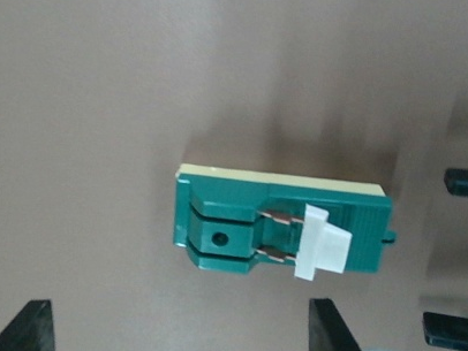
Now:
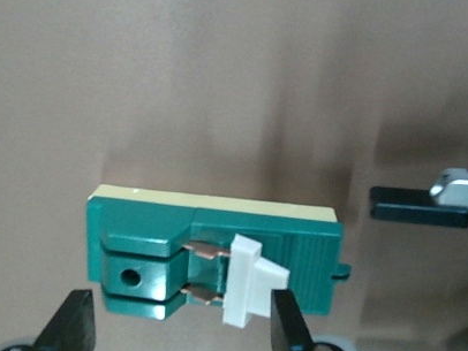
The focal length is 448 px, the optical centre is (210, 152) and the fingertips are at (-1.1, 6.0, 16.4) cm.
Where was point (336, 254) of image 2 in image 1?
[386, 222]
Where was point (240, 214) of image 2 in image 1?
[305, 189]
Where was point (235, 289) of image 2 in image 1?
[307, 248]
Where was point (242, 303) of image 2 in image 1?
[312, 260]
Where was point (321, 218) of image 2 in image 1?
[372, 192]
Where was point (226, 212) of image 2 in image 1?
[294, 187]
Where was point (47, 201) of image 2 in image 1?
[134, 179]
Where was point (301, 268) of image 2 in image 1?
[357, 233]
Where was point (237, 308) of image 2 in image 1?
[307, 265]
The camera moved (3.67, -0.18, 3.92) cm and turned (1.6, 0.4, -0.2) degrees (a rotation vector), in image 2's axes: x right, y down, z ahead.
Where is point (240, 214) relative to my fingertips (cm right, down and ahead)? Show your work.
In image 1: (305, 189)
Lens distortion: small
Corrected for the turn = (305, 189) rotated by (-1.6, -0.4, 0.2) degrees = (302, 202)
Shift in x = 302 − 240 = 62 px
Pixels from centre = 302 − 210 = 92 px
Depth = (focal length × move right − pixels from centre × move ahead) ÷ shift = (448 × 3.67 − 92 × 3.92) ÷ 62 = (1644.16 − 360.64) ÷ 62 = 1283.52 ÷ 62 = 20.7 cm
Right of the camera = (x − centre x) × depth ÷ focal length = (240 − 210) × 20.7 ÷ 448 = 1.4 cm
Down from the camera = (y − centre y) × depth ÷ focal length = (214 − 152) × 20.7 ÷ 448 = 2.9 cm
From the fingertips = (right, down, depth) − fingertips = (1.4, 2.9, 20.7) − (-1.1, 6.0, 16.4) = (2.5, -3.1, 4.3) cm
Between the fingers? no
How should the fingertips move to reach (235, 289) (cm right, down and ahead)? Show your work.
In image 1: (307, 248)
Lens distortion: small
Corrected for the turn = (307, 248) rotated by (-1.6, -0.4, 0.2) degrees = (304, 261)
Shift in x = 304 − 235 = 69 px
Pixels from centre = 304 − 210 = 94 px
Depth = (focal length × move right − pixels from centre × move ahead) ÷ shift = (448 × 3.67 − 94 × 3.92) ÷ 69 = (1644.16 − 368.48) ÷ 69 = 1275.68 ÷ 69 = 18.5 cm
Right of the camera = (x − centre x) × depth ÷ focal length = (235 − 210) × 18.5 ÷ 448 = 1.0 cm
Down from the camera = (y − centre y) × depth ÷ focal length = (289 − 152) × 18.5 ÷ 448 = 5.7 cm
From the fingertips = (right, down, depth) − fingertips = (1.0, 5.7, 18.5) − (-1.1, 6.0, 16.4) = (2.1, -0.3, 2.1) cm
Between the fingers? no
